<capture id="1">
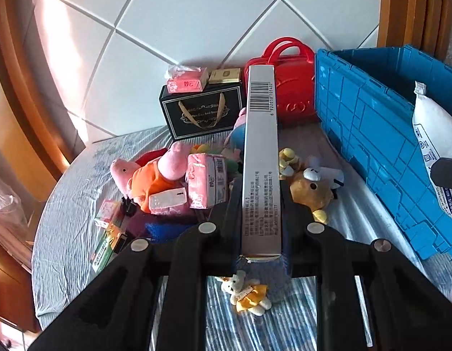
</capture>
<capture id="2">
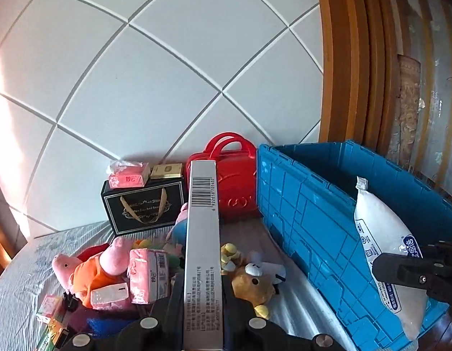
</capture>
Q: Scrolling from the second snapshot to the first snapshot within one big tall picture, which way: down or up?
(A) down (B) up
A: (A) down
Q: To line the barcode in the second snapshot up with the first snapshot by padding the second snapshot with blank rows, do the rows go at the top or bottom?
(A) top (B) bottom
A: (B) bottom
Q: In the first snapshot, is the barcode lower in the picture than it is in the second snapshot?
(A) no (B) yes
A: (A) no
